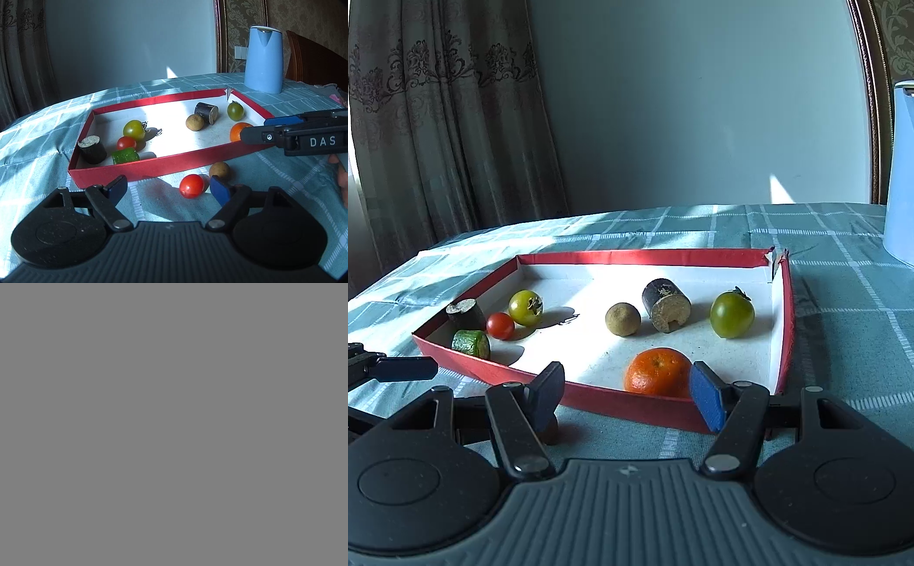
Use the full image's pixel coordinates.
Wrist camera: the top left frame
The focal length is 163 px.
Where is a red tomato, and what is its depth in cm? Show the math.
Location: (126, 143)
Edges: (116, 143), (136, 142)
Apparent size = √((136 - 116)² + (143 - 142)²) = 20 px
Real size ≈ 2.7 cm
Depth = focal length · real size / apparent size = 163 · 2.7 / 20 = 22.0 cm
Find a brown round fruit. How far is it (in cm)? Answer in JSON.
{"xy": [219, 170], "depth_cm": 16.8}
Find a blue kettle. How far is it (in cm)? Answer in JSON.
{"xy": [263, 59], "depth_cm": 41.7}
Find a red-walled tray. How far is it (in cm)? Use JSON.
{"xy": [139, 166], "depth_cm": 17.3}
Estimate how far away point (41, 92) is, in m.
0.851
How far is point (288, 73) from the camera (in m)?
0.962
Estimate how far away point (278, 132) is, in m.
0.121
